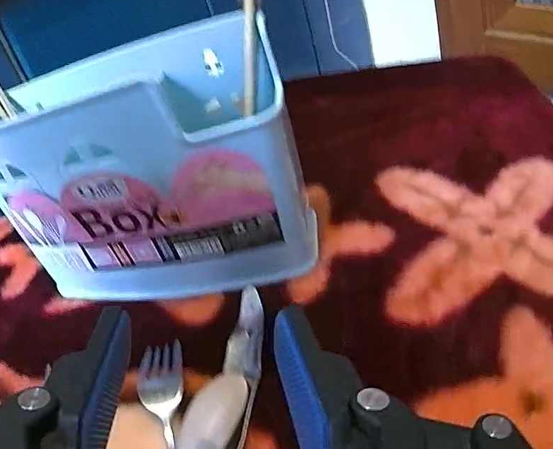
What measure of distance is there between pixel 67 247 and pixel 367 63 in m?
1.58

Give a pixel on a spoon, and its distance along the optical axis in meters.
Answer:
(217, 418), 0.180 meters

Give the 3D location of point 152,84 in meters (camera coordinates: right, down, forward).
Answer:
(-0.052, -0.061, 0.175)

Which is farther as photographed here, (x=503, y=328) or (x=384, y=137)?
(x=384, y=137)

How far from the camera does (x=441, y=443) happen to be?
0.08 m

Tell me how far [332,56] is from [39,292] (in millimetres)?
1310

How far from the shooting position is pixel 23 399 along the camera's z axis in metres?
0.07

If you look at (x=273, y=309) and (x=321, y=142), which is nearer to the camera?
(x=273, y=309)

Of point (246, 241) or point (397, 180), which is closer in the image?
point (246, 241)

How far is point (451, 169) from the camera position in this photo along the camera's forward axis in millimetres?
294

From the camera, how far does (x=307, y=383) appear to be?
0.301ft

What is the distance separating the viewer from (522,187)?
263 millimetres

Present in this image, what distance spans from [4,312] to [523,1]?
154.2 cm

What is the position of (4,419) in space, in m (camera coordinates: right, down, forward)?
(-0.049, 0.038, 0.063)

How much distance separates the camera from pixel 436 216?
0.27m

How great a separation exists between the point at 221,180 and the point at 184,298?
0.288 feet

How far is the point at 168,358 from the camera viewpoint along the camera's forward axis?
219mm

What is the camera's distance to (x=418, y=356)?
0.19m
